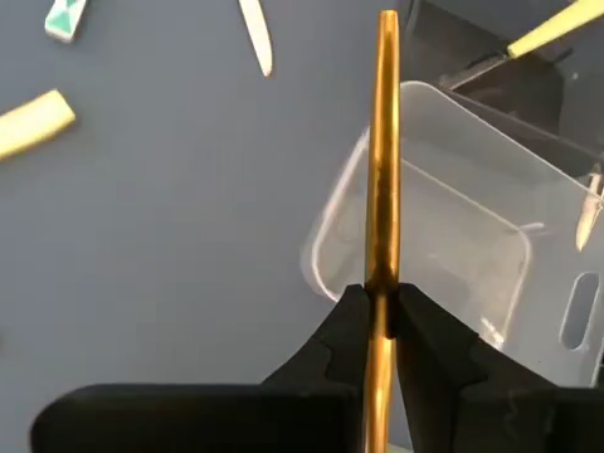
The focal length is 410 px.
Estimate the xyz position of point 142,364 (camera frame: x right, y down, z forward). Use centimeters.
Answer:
(-9.5, 8.3, 25.4)

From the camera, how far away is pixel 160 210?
0.886 feet

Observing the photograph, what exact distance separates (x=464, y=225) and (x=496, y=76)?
0.449 feet

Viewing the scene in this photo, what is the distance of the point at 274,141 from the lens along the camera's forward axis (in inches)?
11.60

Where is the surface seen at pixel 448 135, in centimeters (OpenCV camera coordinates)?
(10.7, -6.6, 28.8)

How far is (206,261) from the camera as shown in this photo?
272mm

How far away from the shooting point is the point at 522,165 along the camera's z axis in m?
0.31

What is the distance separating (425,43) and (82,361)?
33.8cm

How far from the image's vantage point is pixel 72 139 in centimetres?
26.4

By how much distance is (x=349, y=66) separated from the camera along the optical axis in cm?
31.8

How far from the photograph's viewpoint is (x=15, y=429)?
23.6 cm

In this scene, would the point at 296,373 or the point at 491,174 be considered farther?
the point at 491,174

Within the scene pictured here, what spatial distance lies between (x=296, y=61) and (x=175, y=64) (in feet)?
0.28

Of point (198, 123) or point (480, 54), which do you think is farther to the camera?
point (480, 54)

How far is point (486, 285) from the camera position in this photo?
0.32 metres

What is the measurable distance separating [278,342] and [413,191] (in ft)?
0.50

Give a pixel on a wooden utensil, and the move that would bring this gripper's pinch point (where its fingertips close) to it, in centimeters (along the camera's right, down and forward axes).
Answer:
[384,203], offset (0.1, -2.6, -0.2)

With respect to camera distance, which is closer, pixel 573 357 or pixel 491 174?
pixel 573 357
